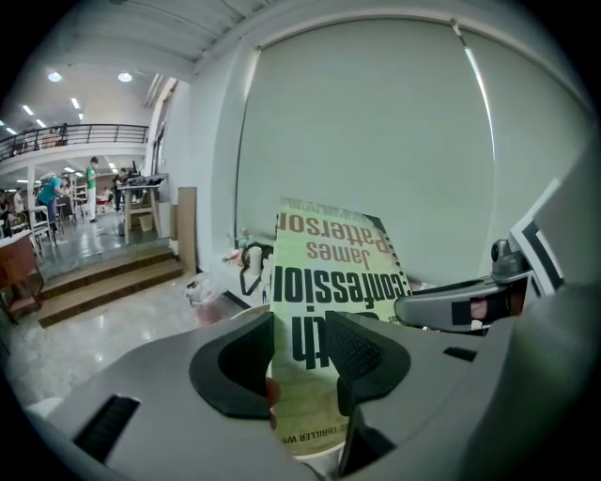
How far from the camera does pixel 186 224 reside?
134.1 cm

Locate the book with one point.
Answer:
(329, 273)

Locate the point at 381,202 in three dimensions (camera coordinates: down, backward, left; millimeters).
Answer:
(-198, -652, -424)

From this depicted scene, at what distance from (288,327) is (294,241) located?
73 millimetres

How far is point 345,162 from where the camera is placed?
702mm

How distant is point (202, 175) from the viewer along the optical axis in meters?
1.04

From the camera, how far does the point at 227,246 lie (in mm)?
1257

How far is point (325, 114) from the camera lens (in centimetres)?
68.1

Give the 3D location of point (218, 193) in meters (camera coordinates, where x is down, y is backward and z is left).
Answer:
(-0.392, -1.055, 0.669)

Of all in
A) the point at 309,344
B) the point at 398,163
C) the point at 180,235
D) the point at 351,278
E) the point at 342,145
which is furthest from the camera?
the point at 180,235

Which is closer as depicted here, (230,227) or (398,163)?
(398,163)

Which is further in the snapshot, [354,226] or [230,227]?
[230,227]

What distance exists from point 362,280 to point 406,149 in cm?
79.4

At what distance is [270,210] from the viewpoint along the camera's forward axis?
1.02 m

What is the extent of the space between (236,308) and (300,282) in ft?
4.07

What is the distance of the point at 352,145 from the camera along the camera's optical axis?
661mm

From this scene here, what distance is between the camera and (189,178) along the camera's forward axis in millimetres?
1204
